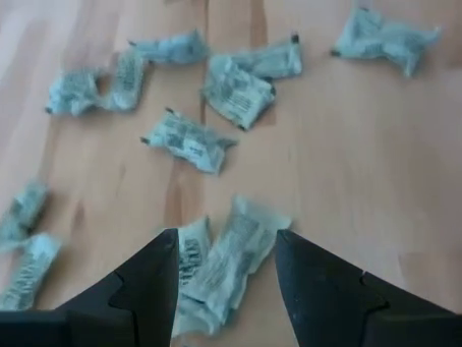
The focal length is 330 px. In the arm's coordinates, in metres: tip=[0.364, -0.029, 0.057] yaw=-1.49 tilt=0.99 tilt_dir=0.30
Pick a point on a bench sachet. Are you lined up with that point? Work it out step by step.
Bench sachet: at (228, 255)
Spot straight below the gripper: (255, 289)
Error right in the picture ≈ -0.009 m
Error up in the picture ≈ 0.013 m
Picture right, in the arm's axes = (cos(yaw), sin(yaw)) = (cos(-1.49), sin(-1.49)) = (0.081, -0.997)
Picture up, in the arm's axes = (-sin(yaw), cos(yaw)) = (0.997, 0.081)
Move = error right × picture right + error up × picture up = -0.009 × (0.081, -0.997) + 0.013 × (0.997, 0.081) = (0.012, 0.010) m
Goal = tip + move = (0.364, -0.029) + (0.012, 0.010) = (0.376, -0.019) m
Length of the move = √(0.012² + 0.010²) = 0.016 m
Lined up (within 0.02 m)? 0.016 < 0.02, so yes
